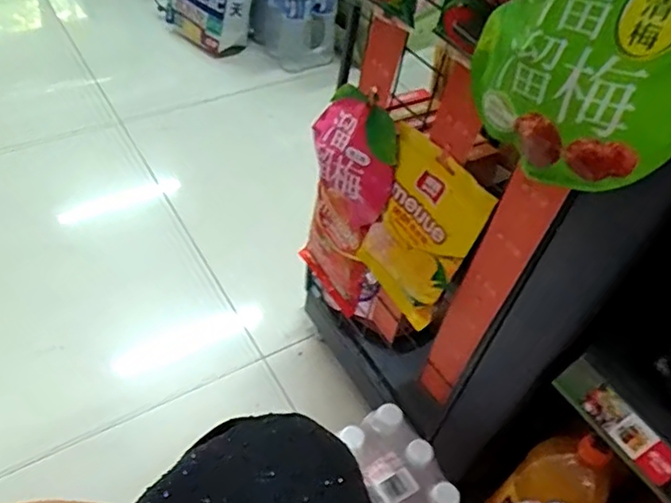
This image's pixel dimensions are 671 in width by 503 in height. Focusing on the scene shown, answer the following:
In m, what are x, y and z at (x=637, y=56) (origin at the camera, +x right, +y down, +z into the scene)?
(0.183, -0.118, 0.363)

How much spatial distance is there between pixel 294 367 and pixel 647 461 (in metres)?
0.67

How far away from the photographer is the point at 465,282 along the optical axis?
63.4 cm

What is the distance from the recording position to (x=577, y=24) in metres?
0.38

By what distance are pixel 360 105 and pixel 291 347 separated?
54.3cm

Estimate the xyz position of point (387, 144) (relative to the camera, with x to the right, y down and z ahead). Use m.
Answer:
(0.057, -0.119, 0.653)

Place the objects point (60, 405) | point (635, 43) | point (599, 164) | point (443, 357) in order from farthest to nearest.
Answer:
point (60, 405) → point (443, 357) → point (599, 164) → point (635, 43)

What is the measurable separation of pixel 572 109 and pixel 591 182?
0.183 ft

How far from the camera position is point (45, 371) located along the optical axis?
1917 millimetres

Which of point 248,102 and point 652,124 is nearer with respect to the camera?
point 652,124

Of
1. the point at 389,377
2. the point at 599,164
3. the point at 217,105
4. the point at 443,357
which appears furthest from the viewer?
the point at 217,105

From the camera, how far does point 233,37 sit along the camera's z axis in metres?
1.76

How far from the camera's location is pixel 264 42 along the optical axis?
5.938 feet

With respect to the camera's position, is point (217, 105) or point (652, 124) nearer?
point (652, 124)

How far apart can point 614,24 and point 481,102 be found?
0.382ft

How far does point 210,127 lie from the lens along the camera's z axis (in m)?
1.61

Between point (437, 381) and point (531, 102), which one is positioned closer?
point (531, 102)

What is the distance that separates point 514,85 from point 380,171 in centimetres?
26.0

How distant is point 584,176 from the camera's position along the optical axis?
0.42m

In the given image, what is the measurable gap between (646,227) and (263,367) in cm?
76.6

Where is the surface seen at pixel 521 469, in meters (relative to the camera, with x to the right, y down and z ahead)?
(0.214, 0.252, 0.684)

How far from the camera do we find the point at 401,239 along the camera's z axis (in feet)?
2.19

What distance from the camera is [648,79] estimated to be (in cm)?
36.7
